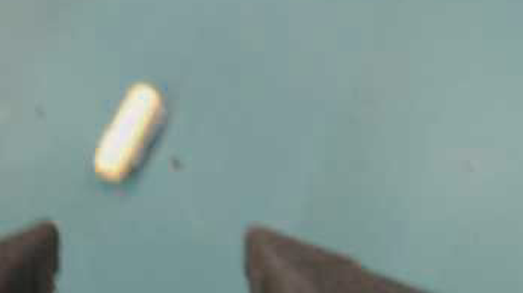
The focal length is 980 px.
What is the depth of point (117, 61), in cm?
25.1
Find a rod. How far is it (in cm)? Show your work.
Location: (129, 132)
Endpoints: (104, 182), (158, 87)
Span in the image = √((158 − 104)² + (182 − 87)²) = 109 px
Real span ≈ 2.7 cm
Depth = focal length × real span / span in the image = 980 × 2.7 / 109 = 24.3 cm
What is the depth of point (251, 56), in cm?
25.3
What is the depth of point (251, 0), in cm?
25.9
